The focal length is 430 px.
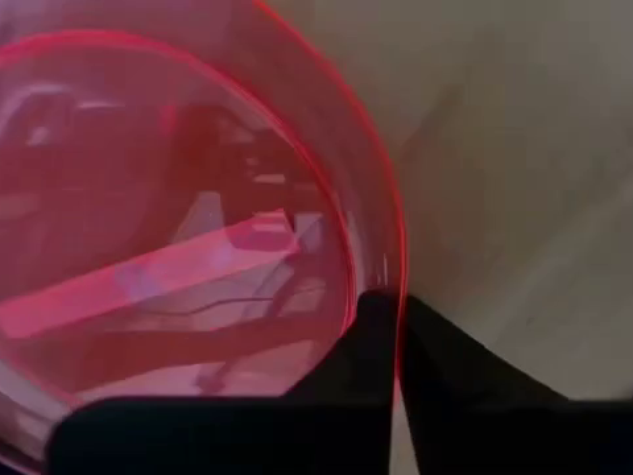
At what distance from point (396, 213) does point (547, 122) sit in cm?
3.7

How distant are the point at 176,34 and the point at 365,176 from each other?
5.1cm

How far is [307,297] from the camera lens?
4.33 inches

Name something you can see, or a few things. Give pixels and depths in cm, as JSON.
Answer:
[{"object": "pink plate", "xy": [147, 226], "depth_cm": 11.5}]

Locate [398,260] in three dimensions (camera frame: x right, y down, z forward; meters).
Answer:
(0.020, 0.006, 0.102)

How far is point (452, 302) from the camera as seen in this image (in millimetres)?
104

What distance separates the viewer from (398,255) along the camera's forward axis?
0.10m

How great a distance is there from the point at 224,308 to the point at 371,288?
4.0 cm

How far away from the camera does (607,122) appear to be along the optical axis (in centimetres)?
7.8

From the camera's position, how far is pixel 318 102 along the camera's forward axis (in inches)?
3.64

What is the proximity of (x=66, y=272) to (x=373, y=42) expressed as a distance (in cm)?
10.3

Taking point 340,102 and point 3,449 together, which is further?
point 3,449

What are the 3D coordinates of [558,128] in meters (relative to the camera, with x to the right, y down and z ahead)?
(0.049, -0.022, 0.081)

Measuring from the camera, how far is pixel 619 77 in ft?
0.24

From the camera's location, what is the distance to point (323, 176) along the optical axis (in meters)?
0.10

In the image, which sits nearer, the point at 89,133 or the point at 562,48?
the point at 562,48

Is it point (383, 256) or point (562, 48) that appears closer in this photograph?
point (562, 48)

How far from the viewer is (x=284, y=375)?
120 mm
